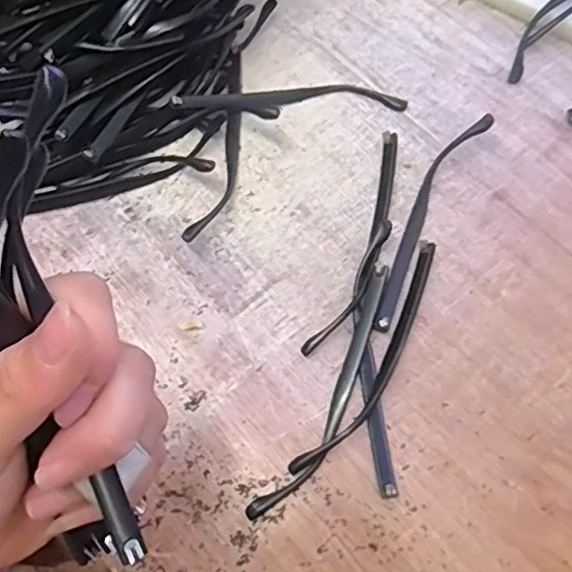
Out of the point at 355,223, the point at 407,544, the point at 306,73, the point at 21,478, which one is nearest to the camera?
the point at 21,478

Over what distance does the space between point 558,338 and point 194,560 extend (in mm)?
208

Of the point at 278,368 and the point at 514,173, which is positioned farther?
the point at 514,173

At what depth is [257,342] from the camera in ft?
1.068

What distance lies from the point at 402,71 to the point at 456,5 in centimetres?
6.4

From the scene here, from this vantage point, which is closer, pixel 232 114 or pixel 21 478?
pixel 21 478

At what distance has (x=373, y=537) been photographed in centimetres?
28.9

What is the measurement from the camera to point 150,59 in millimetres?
348

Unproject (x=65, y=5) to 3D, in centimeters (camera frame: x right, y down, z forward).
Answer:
(-11.9, -15.1, 33.6)

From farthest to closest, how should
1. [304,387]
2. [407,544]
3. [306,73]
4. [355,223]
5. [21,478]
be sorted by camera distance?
[306,73], [355,223], [304,387], [407,544], [21,478]

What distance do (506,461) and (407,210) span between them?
0.461 ft

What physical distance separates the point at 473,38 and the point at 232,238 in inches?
7.92

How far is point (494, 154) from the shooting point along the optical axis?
362 millimetres

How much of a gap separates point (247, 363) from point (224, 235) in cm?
7.5

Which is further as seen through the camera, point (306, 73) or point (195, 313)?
point (306, 73)

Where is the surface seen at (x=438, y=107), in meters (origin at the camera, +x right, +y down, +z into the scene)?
(0.091, -0.107, 0.375)

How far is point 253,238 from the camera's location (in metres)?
0.348

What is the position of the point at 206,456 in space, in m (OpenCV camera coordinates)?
(-0.038, 0.083, 0.305)

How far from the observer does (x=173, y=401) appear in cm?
31.6

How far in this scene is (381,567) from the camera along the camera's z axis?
284 millimetres

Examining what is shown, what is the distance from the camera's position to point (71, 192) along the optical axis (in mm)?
359

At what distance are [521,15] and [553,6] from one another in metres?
0.018

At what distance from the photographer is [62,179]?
35.9cm
